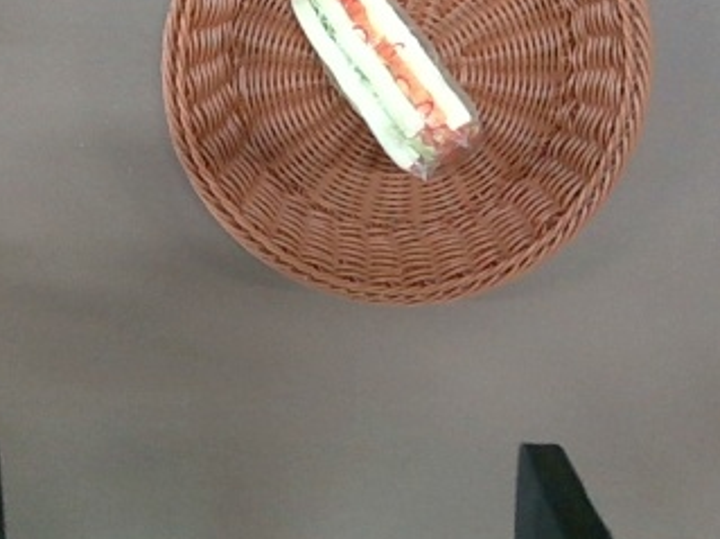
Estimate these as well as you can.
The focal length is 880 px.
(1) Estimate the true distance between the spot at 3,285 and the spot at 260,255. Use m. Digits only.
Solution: 0.201
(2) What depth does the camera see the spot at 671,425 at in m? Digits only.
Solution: 0.665
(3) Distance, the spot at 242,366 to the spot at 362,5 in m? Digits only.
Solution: 0.281
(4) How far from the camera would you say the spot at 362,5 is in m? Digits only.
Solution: 0.495
